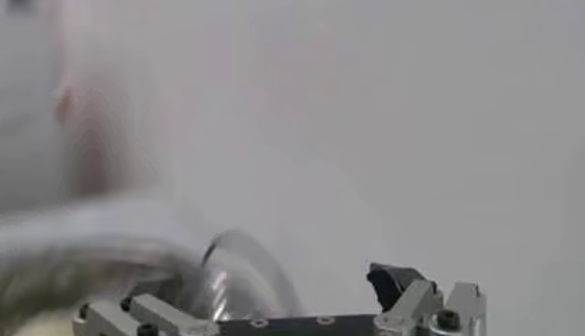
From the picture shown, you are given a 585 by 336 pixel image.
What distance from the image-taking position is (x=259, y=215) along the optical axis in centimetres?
66.0

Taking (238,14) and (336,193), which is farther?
(238,14)

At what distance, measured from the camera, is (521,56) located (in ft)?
1.073

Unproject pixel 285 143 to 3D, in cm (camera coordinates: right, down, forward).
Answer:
(-1.0, -3.1, 58.1)

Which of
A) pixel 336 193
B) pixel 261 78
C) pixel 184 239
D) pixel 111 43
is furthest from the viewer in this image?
pixel 111 43

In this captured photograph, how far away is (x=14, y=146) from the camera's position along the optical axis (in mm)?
1261

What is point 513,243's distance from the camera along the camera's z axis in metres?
0.355

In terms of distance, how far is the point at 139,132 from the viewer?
3.104ft

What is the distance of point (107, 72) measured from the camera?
1034 mm

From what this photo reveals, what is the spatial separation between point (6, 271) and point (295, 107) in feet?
1.145

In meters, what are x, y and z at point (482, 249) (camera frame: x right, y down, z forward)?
(0.150, 0.065, 0.376)

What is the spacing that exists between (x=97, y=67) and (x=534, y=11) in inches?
39.82

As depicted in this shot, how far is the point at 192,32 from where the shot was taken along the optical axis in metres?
0.724

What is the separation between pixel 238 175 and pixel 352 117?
0.263 m

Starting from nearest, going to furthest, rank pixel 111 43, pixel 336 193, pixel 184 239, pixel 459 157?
pixel 459 157 → pixel 336 193 → pixel 184 239 → pixel 111 43

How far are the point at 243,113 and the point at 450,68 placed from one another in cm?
33.7

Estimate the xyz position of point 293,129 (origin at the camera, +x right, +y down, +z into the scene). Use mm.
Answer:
(0, -47, 563)

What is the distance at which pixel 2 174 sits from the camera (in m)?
1.261

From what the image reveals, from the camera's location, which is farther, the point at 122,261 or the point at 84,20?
the point at 84,20

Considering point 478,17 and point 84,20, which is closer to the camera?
point 478,17

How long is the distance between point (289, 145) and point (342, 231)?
127 millimetres

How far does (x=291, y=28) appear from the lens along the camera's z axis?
1.754 feet
